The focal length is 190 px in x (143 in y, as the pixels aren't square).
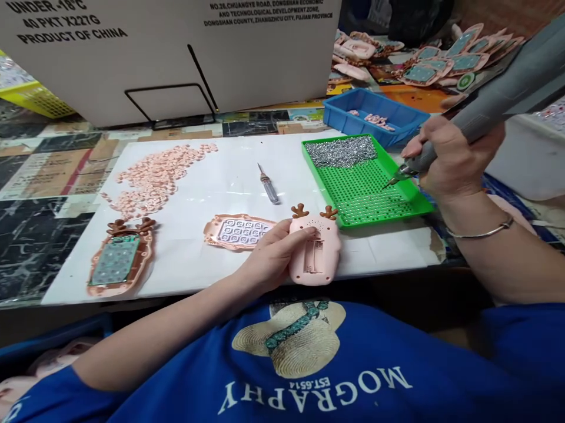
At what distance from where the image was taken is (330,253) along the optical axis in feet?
0.767

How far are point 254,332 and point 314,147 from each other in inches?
15.25

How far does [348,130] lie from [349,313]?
1.475 feet

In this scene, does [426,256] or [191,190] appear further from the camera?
[191,190]

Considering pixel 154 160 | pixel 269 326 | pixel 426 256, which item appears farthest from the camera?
pixel 154 160

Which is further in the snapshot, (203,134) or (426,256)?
(203,134)

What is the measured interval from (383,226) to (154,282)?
14.15 inches

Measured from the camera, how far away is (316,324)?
196 mm

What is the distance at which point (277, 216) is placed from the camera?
0.321m

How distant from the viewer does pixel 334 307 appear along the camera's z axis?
8.38 inches

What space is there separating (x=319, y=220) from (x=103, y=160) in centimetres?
48.8

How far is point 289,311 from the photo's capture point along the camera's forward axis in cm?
21.9

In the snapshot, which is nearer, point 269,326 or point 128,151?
point 269,326

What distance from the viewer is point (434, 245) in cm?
27.1

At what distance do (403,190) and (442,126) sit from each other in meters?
0.184

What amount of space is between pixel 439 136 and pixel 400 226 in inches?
7.55

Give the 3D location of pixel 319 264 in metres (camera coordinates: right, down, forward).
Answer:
(0.049, 0.091, 0.236)

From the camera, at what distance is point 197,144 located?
423mm

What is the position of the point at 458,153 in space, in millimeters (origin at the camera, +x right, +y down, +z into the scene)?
(161, -70, 157)

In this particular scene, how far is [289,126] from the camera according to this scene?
0.446 m

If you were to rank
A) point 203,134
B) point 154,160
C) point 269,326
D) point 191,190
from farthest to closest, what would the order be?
point 203,134
point 154,160
point 191,190
point 269,326

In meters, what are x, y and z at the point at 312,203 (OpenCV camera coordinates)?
(0.056, -0.019, 0.329)

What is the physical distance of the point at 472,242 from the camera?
0.691 ft
